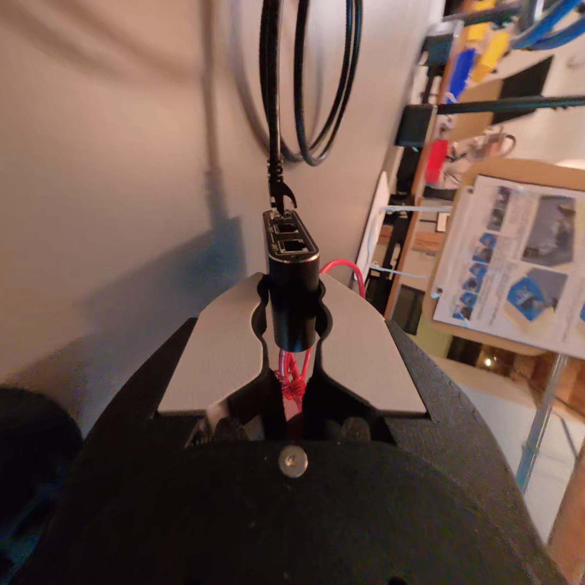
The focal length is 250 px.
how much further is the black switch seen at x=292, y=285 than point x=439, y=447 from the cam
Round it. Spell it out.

Five centimetres

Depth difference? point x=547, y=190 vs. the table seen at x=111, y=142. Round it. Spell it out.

Thirty-five centimetres

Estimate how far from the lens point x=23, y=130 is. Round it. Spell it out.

Seven centimetres

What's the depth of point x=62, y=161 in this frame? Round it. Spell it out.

Eight centimetres

